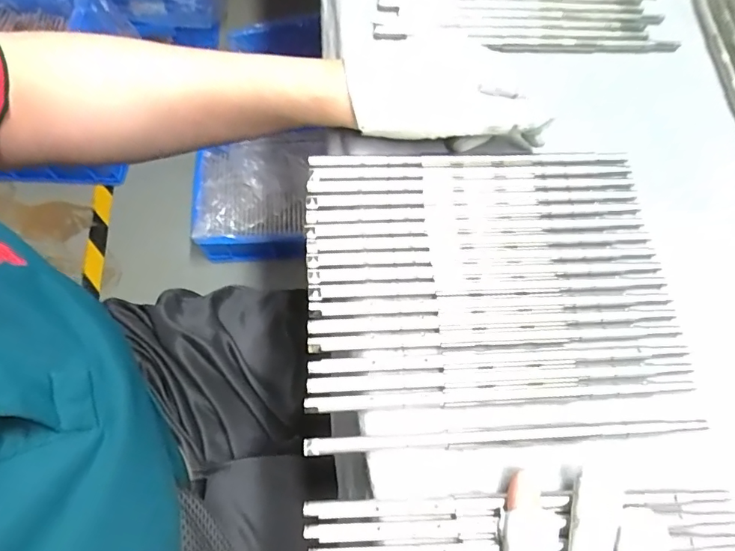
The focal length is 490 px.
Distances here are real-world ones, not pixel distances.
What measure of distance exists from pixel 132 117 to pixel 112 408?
0.170m

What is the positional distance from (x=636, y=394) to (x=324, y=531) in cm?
18.0

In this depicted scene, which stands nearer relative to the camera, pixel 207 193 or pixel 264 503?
pixel 264 503

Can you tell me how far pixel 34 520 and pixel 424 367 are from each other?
0.588 ft

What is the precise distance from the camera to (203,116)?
299 millimetres

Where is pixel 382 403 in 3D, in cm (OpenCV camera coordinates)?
(0.8, 6.8, 25.9)

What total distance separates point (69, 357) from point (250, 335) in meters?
0.255

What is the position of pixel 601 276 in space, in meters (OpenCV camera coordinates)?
(0.141, 0.001, 0.295)

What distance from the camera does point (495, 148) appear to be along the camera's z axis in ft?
1.069

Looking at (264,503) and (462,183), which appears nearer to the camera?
(462,183)

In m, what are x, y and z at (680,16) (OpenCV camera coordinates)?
(0.241, -0.199, 0.376)

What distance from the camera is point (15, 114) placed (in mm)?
276

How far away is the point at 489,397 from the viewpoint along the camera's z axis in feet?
0.863

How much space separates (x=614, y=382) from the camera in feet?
0.884

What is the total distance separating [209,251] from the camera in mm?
1039

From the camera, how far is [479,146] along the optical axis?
12.63 inches

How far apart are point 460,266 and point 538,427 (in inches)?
3.87

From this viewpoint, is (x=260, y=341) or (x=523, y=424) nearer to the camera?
(x=523, y=424)

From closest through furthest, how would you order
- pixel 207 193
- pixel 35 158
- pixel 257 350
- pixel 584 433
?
1. pixel 584 433
2. pixel 35 158
3. pixel 257 350
4. pixel 207 193

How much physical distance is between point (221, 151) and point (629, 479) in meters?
0.960

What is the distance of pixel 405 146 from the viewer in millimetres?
322

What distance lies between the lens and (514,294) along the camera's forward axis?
0.937 ft

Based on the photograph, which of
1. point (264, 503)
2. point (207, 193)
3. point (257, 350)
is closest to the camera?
point (264, 503)
